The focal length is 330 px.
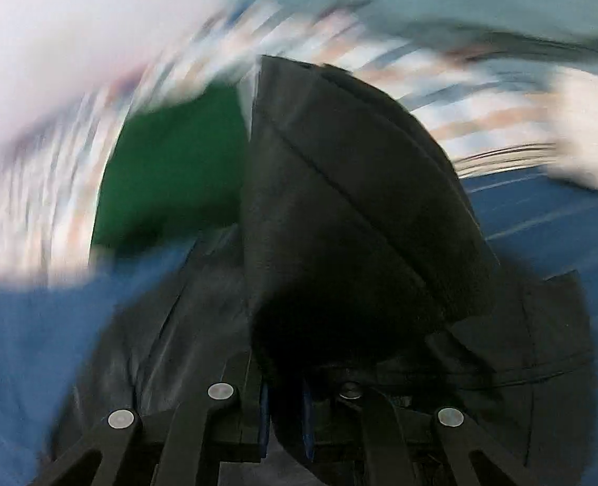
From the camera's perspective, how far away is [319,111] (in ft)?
0.251

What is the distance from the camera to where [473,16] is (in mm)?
341

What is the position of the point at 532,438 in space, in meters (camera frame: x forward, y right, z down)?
(0.115, 0.127, 0.105)

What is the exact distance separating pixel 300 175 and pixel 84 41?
0.997m

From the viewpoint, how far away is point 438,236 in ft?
0.228

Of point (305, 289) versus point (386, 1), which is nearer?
point (305, 289)

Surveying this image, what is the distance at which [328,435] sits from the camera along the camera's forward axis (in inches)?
2.53

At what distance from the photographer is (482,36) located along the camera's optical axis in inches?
14.17

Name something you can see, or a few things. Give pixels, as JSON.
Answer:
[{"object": "green garment", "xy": [175, 165]}, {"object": "jacket", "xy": [159, 360]}]

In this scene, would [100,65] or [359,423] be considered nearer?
[359,423]

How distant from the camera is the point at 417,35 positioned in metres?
0.408

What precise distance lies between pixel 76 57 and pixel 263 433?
3.443ft

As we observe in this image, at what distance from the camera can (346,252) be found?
0.232ft

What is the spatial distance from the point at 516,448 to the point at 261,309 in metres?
0.160

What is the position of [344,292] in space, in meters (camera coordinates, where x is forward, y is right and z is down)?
(0.073, 0.010, 0.011)

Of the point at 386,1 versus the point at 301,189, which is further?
the point at 386,1

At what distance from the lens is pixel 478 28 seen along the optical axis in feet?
1.157

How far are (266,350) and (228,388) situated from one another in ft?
0.046
